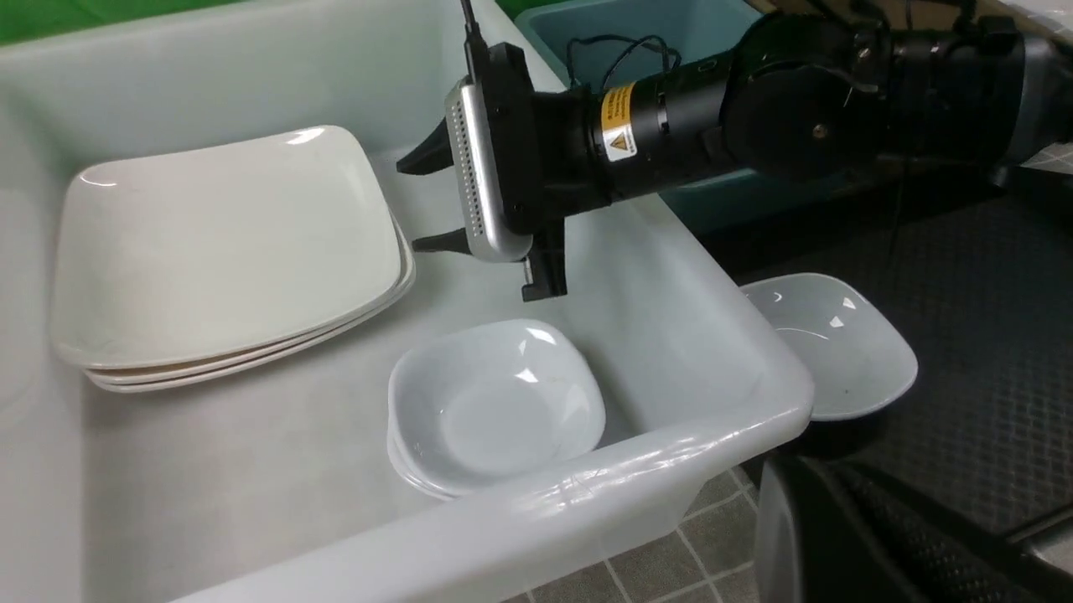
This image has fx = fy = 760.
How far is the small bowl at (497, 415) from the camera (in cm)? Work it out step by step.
True size ≈ 13.3 cm
Edge pixels: (389, 438), (590, 369)
Apparent size = sqrt((590 - 389)^2 + (438 - 369)^2) = 213 px
Depth = focal length * true size / apparent size = 760 * 13.3 / 213 = 47.5 cm
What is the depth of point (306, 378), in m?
0.533
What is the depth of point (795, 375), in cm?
36.3
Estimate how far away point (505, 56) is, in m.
0.357
